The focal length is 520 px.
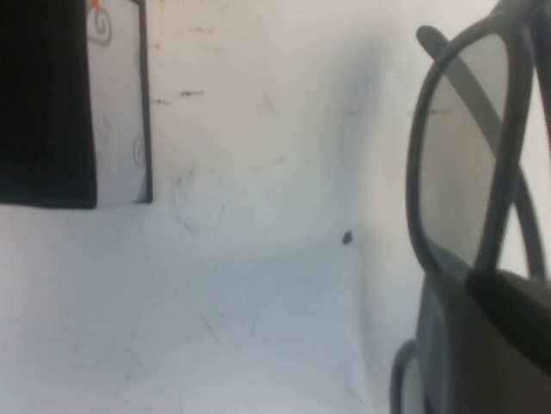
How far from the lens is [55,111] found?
0.153 meters

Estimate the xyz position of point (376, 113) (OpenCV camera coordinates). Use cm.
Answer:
(3.3, -3.4, 16.9)

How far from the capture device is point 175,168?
0.186m

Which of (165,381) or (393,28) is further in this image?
(165,381)

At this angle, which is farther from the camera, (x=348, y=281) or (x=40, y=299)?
(x=40, y=299)

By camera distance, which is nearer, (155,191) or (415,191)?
(415,191)

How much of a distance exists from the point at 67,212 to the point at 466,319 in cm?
15.3

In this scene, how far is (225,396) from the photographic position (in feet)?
0.631

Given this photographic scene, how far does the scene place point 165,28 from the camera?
180 mm

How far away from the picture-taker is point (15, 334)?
0.209 m

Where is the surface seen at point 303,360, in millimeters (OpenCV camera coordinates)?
(10, 50, 184)

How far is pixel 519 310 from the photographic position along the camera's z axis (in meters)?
0.103

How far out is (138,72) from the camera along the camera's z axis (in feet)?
0.587

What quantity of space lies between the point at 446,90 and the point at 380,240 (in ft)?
0.168

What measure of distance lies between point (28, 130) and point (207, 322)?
0.286ft

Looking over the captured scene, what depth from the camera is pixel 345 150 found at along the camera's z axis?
173 millimetres

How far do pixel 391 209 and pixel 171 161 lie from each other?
78 mm
